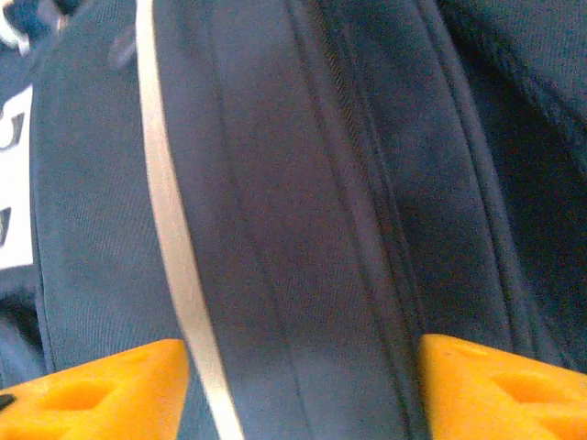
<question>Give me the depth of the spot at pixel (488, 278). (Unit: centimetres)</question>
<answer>about 9.6 centimetres</answer>
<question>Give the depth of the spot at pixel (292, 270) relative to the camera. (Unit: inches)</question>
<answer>about 3.6 inches</answer>
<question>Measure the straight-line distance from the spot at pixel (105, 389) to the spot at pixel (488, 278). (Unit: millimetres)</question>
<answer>about 94 millimetres</answer>
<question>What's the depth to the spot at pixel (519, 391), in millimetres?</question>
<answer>about 71 millimetres</answer>
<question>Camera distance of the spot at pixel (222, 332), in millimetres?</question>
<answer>about 94 millimetres</answer>
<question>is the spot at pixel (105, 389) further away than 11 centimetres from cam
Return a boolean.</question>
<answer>false</answer>
